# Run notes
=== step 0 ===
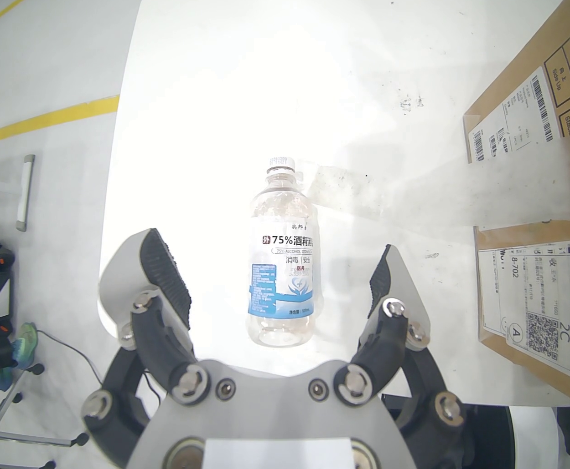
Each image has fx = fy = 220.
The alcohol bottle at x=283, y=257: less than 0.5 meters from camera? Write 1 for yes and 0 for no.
1
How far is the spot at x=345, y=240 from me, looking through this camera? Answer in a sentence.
Measured from the camera, the spot at x=345, y=240 is 0.242 meters away.
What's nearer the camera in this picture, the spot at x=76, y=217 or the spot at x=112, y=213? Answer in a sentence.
Of the spot at x=76, y=217 and the spot at x=112, y=213, the lower depth value goes to the spot at x=112, y=213.
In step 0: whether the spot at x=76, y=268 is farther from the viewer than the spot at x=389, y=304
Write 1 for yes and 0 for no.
1
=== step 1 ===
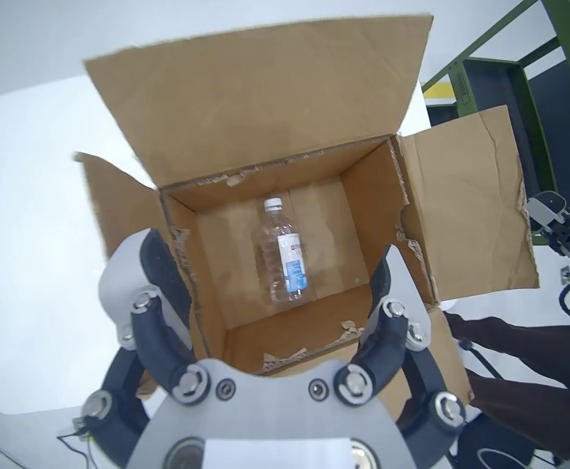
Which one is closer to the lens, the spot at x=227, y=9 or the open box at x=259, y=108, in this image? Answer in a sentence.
Between the spot at x=227, y=9 and the open box at x=259, y=108, the one closer to the camera is the open box at x=259, y=108.
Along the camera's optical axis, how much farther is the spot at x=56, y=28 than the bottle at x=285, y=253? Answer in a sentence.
The spot at x=56, y=28 is more remote from the camera than the bottle at x=285, y=253 by 0.491 meters.
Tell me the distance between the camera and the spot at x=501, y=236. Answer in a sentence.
From the lens, the spot at x=501, y=236 is about 0.269 meters away.
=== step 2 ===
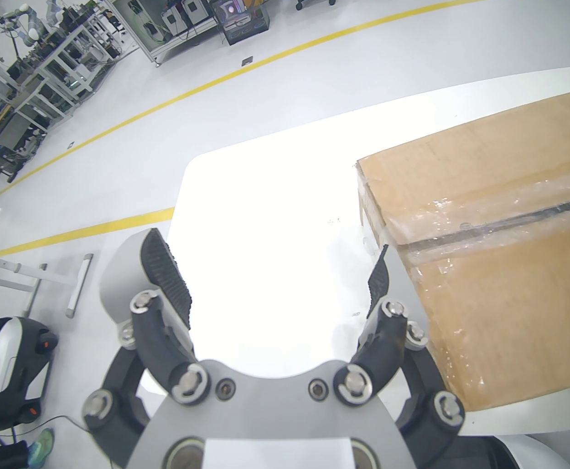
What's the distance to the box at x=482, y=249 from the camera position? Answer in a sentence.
The box at x=482, y=249 lies at roughly 0.180 meters from the camera.
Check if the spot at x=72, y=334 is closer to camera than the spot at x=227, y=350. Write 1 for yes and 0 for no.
0
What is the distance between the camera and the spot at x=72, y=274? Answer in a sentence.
The depth of the spot at x=72, y=274 is 1.537 meters.
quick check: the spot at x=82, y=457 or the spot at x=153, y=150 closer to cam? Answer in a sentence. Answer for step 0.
Measured from the camera, the closer of the spot at x=82, y=457 and the spot at x=153, y=150 is the spot at x=153, y=150.
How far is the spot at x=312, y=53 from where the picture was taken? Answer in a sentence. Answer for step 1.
The z-distance from the camera to the spot at x=312, y=53 is 0.185 meters.
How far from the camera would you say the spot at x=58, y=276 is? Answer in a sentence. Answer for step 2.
The depth of the spot at x=58, y=276 is 1.355 meters.
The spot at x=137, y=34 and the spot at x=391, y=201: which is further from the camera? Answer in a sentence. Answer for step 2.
Measured from the camera, the farther of the spot at x=137, y=34 and the spot at x=391, y=201 is the spot at x=137, y=34.
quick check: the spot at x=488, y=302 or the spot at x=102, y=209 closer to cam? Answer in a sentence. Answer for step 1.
Comparing the spot at x=488, y=302 with the spot at x=102, y=209, the nearer to the camera is the spot at x=102, y=209.
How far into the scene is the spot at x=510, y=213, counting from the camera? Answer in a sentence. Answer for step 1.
The camera sees the spot at x=510, y=213 at a depth of 0.263 meters.
